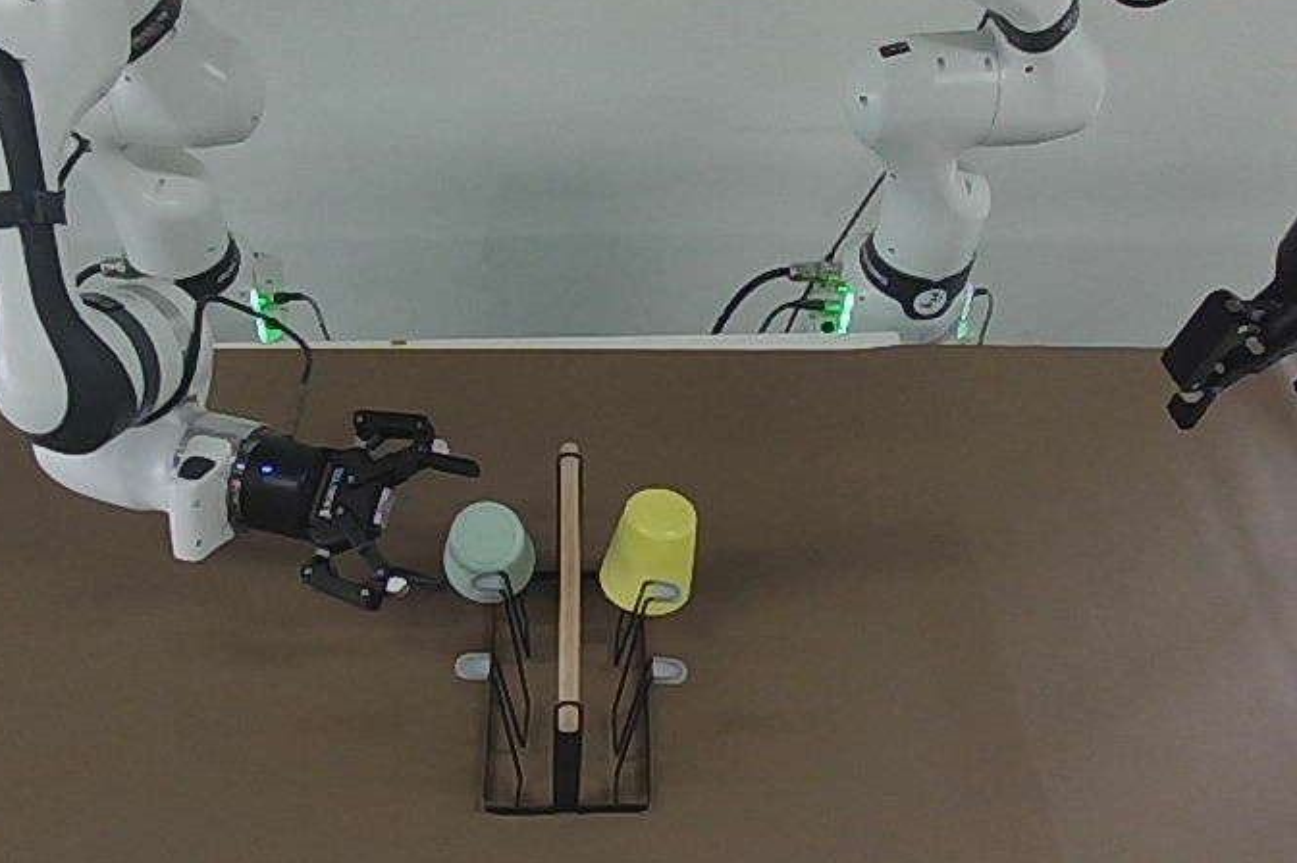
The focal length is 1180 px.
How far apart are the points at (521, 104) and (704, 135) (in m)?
0.278
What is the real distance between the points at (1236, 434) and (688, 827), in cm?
71.7
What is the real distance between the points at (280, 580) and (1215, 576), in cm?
85.6
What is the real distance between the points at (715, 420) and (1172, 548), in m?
0.445
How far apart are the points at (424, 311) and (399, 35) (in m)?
0.496
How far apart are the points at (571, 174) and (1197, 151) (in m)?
0.960
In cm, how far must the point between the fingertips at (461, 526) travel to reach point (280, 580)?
26.0
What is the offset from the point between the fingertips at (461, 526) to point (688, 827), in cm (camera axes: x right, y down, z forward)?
17.6, 23.7, 5.5
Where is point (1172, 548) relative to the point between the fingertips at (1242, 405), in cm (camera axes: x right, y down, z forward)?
13.4, 8.4, 34.5
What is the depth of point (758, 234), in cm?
192.0
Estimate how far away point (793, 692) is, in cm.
101.4
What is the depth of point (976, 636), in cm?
104.6
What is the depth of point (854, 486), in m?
1.148
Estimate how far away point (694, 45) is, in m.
1.639
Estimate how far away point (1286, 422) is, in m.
1.206
